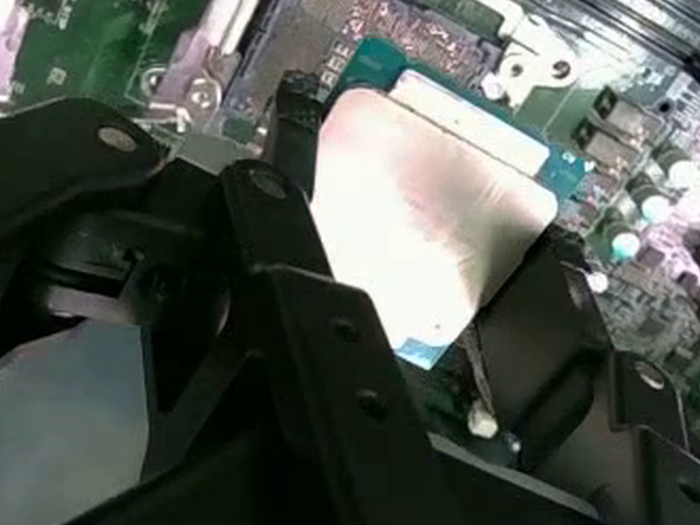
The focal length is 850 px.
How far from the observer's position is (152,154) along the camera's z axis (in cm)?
10.5

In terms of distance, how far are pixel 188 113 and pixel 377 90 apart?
4.27 inches

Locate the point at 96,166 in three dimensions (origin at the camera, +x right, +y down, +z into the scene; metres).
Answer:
(-0.029, -0.011, 0.096)

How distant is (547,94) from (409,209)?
0.103 m

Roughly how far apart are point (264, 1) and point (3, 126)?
0.132 m

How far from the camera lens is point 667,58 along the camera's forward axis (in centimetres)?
22.3

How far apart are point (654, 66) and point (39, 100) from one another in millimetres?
169

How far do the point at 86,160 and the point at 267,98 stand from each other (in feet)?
0.452

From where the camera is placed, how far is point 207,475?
0.071 meters

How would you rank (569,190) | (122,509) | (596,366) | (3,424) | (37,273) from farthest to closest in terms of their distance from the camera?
(3,424) > (569,190) > (596,366) > (37,273) > (122,509)

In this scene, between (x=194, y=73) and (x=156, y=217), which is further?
(x=194, y=73)

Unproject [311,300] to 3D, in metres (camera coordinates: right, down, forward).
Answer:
(-0.004, 0.004, 0.087)

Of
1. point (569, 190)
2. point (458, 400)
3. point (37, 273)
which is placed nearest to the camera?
point (37, 273)

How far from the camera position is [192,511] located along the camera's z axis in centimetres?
6.7

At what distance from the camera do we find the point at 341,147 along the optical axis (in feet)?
0.454

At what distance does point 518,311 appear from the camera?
0.481 feet

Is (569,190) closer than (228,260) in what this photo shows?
No

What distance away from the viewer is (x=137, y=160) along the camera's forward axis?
10.2cm

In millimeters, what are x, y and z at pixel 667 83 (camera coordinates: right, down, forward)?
(86, -49, 229)

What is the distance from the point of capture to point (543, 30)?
221 mm

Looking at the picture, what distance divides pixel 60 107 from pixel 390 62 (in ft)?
0.178

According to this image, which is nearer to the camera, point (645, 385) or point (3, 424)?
point (645, 385)

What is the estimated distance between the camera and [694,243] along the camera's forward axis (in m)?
0.254
